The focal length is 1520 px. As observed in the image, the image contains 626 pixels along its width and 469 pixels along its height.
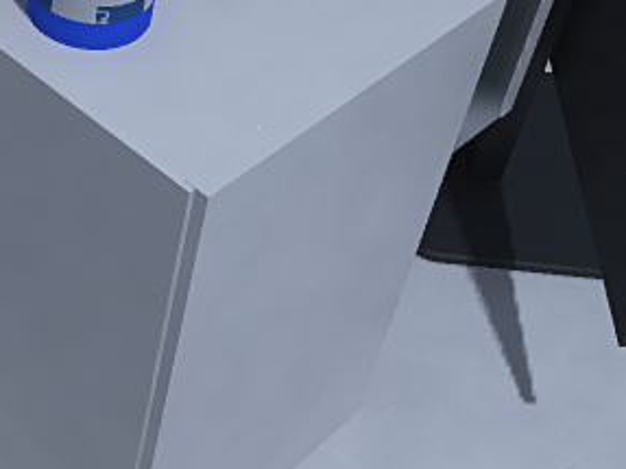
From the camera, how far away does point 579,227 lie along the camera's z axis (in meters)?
1.145

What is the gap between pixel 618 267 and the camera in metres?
0.919

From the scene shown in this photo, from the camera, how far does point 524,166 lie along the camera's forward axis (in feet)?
3.870

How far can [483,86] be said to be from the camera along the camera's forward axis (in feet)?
2.907
